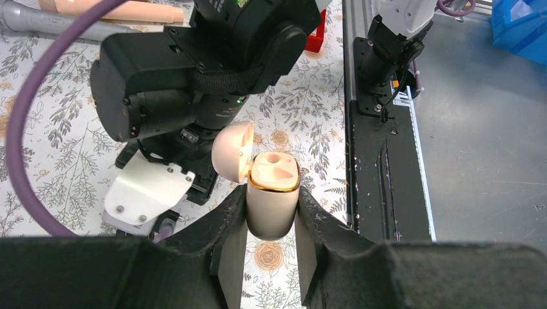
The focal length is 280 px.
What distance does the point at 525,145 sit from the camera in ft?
1.79

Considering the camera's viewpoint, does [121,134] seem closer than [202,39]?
Yes

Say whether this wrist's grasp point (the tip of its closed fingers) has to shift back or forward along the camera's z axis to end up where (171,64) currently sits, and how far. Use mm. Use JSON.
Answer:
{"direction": "forward", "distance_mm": 27}

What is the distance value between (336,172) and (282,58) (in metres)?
0.29

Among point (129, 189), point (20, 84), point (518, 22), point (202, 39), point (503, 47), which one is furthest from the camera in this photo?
point (503, 47)

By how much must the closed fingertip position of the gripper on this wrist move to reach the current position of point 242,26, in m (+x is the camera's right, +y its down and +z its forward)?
(-0.019, -0.105, 0.032)

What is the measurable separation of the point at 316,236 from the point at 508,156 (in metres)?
0.63

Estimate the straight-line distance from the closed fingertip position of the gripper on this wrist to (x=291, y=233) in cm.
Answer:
26.9

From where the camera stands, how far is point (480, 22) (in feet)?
2.33

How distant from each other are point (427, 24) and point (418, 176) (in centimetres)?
24.2

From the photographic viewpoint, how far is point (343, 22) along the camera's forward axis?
0.63 meters

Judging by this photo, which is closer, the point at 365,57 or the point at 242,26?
the point at 242,26

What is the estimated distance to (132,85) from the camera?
165mm

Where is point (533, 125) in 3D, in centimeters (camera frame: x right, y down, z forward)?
(54.4, -6.7, 57.7)

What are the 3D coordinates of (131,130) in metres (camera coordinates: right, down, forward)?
(-0.094, -0.018, 0.181)

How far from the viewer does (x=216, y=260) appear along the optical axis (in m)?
0.07

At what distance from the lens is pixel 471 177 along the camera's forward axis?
0.49 metres

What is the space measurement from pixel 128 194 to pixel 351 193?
0.33 meters

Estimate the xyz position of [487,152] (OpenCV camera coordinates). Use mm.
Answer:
(405, -9, 523)

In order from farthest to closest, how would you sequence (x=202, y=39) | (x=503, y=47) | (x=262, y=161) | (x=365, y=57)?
(x=503, y=47)
(x=365, y=57)
(x=202, y=39)
(x=262, y=161)

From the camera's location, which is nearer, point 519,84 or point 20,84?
point 20,84

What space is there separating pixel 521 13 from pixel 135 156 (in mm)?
887

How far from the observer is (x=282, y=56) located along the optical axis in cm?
19.6

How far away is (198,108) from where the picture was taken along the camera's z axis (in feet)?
0.74

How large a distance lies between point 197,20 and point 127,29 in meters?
0.35

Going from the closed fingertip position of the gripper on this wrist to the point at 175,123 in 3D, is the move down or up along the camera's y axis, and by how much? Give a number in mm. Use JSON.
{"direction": "up", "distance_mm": 44}

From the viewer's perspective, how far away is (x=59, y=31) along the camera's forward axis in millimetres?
464
